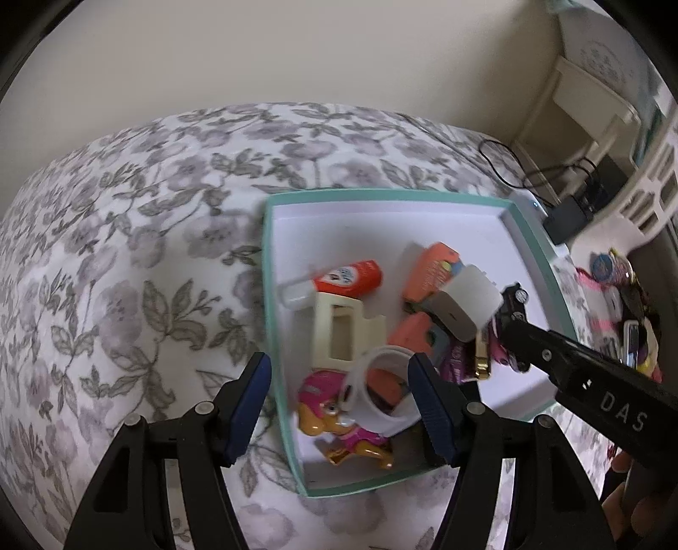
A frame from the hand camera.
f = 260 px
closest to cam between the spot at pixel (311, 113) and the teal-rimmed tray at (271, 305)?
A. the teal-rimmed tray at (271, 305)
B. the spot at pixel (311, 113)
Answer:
A
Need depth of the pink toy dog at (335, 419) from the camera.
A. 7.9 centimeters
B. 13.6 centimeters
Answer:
B
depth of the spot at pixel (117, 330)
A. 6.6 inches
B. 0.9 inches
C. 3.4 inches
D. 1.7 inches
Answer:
A
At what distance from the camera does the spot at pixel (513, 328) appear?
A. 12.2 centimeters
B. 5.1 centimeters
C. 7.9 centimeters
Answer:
A
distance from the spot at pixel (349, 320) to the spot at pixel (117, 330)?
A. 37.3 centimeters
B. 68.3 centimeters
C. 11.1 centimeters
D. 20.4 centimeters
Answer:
D
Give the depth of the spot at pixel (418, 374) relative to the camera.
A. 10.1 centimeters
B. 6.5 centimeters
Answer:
A
